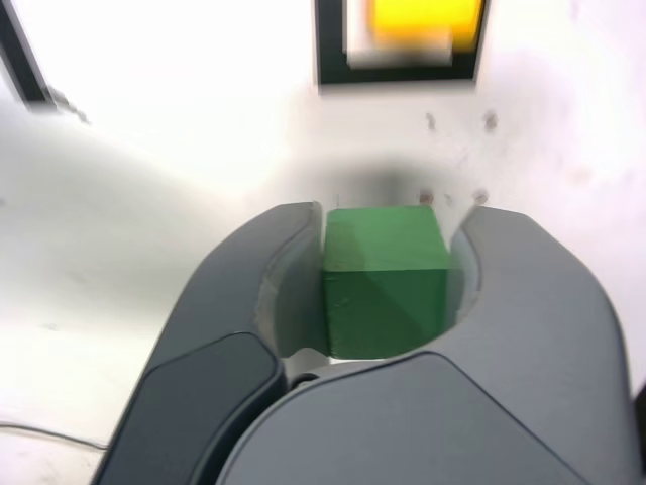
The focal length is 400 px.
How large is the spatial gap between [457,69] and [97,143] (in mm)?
239

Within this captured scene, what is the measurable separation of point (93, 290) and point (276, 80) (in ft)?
0.79

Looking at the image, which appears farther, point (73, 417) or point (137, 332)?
point (73, 417)

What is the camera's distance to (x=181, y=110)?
0.25m

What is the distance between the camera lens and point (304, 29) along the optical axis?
226mm

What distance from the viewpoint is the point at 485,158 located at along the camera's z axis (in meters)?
0.27

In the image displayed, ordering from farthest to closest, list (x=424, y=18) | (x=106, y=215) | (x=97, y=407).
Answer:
(x=97, y=407) > (x=106, y=215) > (x=424, y=18)

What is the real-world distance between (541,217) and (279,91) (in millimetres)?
212

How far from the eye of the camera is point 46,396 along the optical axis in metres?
0.42

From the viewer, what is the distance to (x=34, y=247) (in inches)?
12.39

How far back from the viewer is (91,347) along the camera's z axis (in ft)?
1.25

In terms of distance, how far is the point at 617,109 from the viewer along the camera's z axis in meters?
0.25

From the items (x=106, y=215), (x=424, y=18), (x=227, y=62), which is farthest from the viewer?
(x=106, y=215)

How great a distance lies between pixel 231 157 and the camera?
27.0 cm

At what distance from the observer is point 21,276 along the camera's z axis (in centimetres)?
33.2

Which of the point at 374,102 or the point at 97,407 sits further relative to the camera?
the point at 97,407

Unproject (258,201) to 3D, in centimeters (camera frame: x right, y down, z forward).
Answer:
(-4.5, -3.0, 28.9)

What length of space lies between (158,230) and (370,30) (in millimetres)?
206

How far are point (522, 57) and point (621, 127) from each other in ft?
0.29

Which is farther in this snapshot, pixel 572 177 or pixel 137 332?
pixel 137 332

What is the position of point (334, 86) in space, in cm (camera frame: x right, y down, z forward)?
(0.9, -9.7, 24.3)

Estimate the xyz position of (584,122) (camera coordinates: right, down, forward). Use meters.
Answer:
(0.173, -0.078, 0.254)

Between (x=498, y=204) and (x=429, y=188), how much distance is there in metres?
0.05
